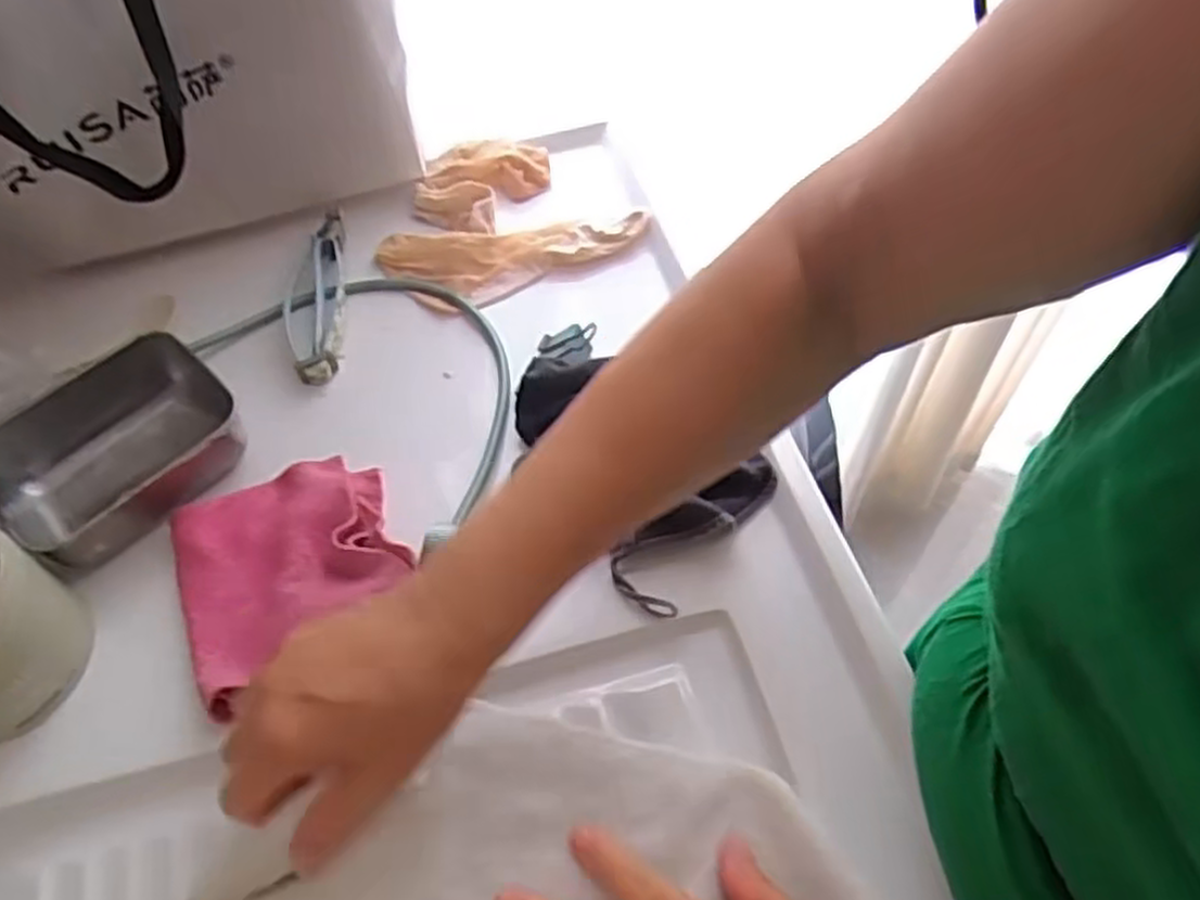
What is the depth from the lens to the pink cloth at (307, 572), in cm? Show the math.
Opposite edges: (189, 650), (414, 555)
Actual size parallel to the image plane ≈ 13.3 cm
Size in the image = √((414 - 189)² + (650 - 555)²) = 244 px
Focal length ≈ 860 px
Distance = focal length · actual size / size in the image = 860 · 13.3 / 244 = 46.9 cm
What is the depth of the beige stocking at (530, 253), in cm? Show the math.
Opposite edges: (385, 238), (645, 236)
Actual size parallel to the image plane ≈ 18.7 cm
Size in the image = √((645 - 385)² + (238 - 236)²) = 260 px
Distance = focal length · actual size / size in the image = 860 · 18.7 / 260 = 61.9 cm
